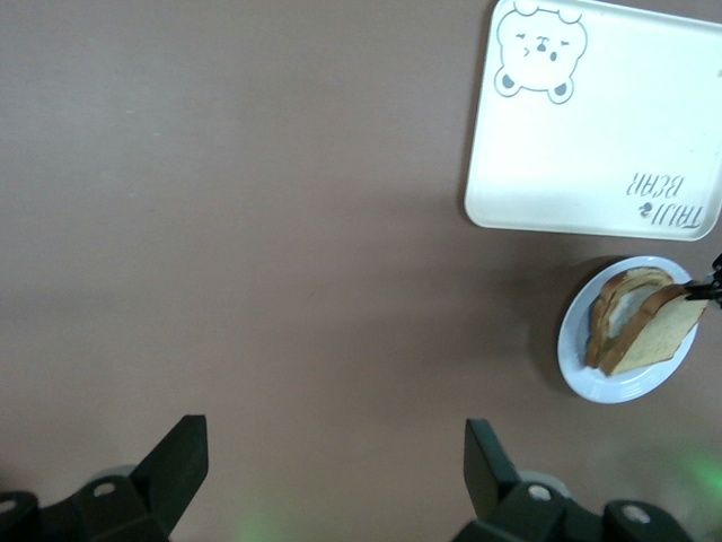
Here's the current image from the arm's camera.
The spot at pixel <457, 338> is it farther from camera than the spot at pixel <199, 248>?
yes
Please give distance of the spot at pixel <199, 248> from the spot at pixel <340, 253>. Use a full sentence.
The Euclidean distance from the spot at pixel <199, 248> to the spot at pixel <340, 253> measures 16 cm.
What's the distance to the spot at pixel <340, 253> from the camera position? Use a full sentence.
The spot at pixel <340, 253> has a depth from the camera of 53 cm.
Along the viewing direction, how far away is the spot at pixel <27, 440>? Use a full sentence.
The spot at pixel <27, 440> lies at roughly 52 cm from the camera.
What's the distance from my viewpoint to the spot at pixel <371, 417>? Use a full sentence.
The camera sees the spot at pixel <371, 417> at a depth of 60 cm.
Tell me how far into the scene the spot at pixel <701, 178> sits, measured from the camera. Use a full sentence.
The range from the camera to the spot at pixel <701, 178> is 59 cm.
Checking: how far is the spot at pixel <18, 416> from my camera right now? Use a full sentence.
In this image, the depth of the spot at pixel <18, 416> is roughly 51 cm.
